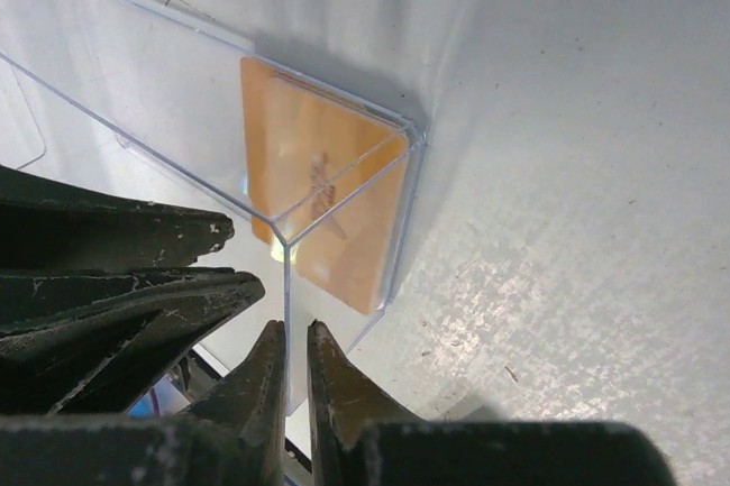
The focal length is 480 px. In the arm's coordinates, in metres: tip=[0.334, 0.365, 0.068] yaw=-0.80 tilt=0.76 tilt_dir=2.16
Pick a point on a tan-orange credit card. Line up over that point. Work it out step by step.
Tan-orange credit card: at (311, 134)
Going straight down, the gripper lands at: (397, 245)
Error right in the picture ≈ -0.038 m
Error up in the picture ≈ 0.033 m
Picture right, in the arm's axes = (cos(yaw), sin(yaw)) = (cos(-0.80), sin(-0.80)) = (0.697, -0.717)
Picture up, in the arm's axes = (-sin(yaw), cos(yaw)) = (0.717, 0.697)
Move = error right × picture right + error up × picture up = -0.038 × (0.697, -0.717) + 0.033 × (0.717, 0.697) = (-0.003, 0.050) m
New position = tip + move = (0.334, 0.365) + (-0.003, 0.050) = (0.331, 0.415) m
Length of the move = √((-0.003)² + 0.050²) = 0.050 m
Lined up to begin with (within 0.02 m)? 0.050 ≥ 0.02, so no
